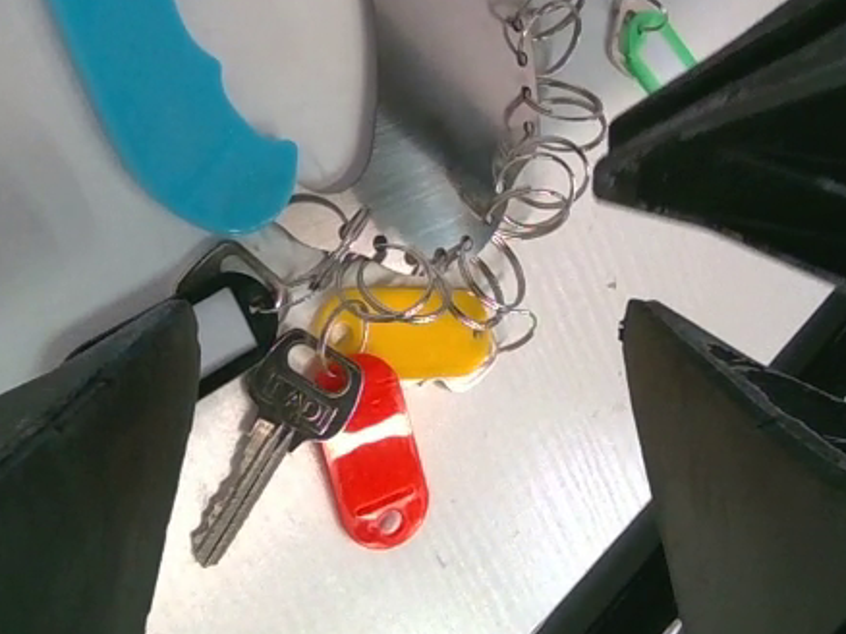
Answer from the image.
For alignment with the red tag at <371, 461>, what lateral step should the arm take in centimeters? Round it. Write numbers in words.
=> left: one centimetre
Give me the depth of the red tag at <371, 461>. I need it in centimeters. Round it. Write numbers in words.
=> twenty centimetres
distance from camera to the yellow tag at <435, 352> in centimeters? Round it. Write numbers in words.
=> twenty-one centimetres
